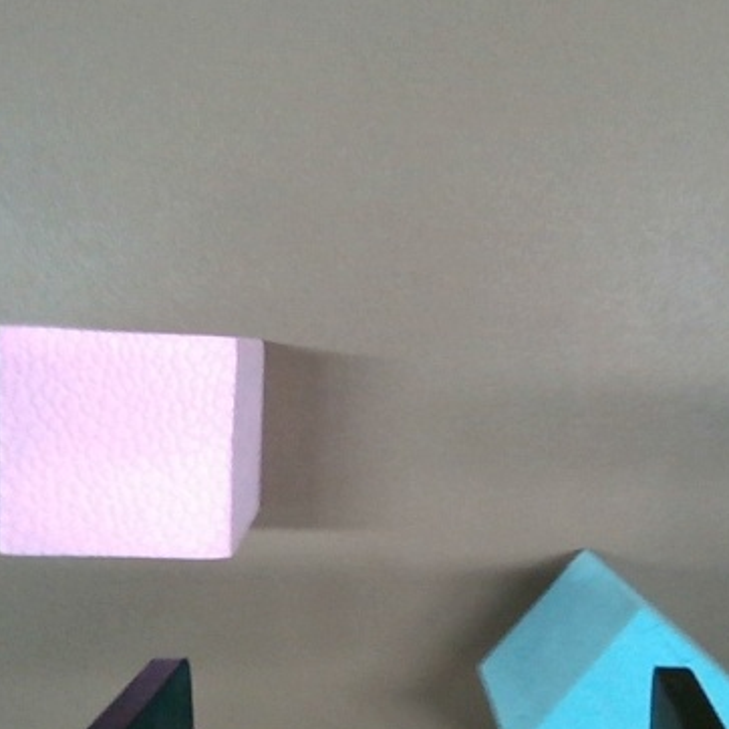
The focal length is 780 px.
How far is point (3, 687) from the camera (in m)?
0.262
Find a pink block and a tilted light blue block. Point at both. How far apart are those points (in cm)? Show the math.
Pink block: at (123, 444), depth ≈ 20.1 cm
Tilted light blue block: at (597, 693), depth ≈ 22.7 cm
Offset across the image ≈ 14.6 cm
Depth offset = 22.7 - 20.1 = 2.6 cm
Straight-line distance = √(offset across the image² + depth offset²) = √(14.6² + 2.6²) = 14.8 cm
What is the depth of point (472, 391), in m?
0.274
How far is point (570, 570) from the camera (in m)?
0.280
